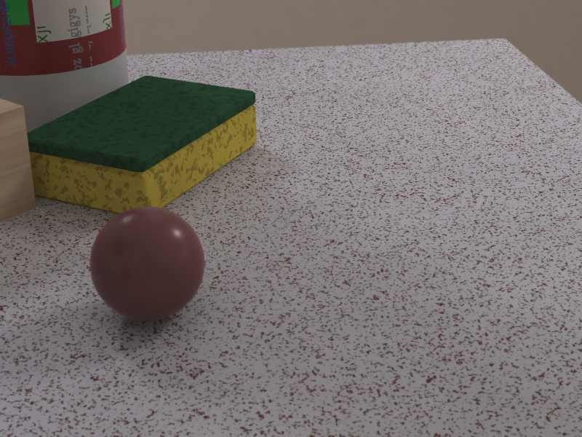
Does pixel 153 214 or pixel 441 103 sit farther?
pixel 441 103

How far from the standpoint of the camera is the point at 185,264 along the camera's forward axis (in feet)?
1.156

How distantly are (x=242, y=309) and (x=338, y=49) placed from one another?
33.9 centimetres

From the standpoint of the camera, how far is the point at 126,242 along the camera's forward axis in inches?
13.70

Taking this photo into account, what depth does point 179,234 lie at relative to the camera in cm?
35.4

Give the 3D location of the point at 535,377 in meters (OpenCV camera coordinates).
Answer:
(0.078, 0.051, 0.334)

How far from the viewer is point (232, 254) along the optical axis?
415 mm

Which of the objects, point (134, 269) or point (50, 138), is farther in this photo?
point (50, 138)

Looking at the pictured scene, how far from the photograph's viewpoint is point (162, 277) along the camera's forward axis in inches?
13.69

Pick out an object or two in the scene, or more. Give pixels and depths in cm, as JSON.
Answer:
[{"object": "sponge", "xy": [141, 143], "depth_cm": 44.9}]

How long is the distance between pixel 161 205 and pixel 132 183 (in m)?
0.019

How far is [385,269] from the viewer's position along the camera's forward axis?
1.322 feet

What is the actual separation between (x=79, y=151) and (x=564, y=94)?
11.34 inches

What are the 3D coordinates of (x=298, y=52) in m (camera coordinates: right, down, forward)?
(0.005, -0.107, 0.676)

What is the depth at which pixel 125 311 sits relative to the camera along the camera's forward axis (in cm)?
35.5

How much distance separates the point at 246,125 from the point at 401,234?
0.116 m

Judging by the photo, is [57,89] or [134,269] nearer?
[134,269]

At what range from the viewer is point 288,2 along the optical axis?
9.169 feet
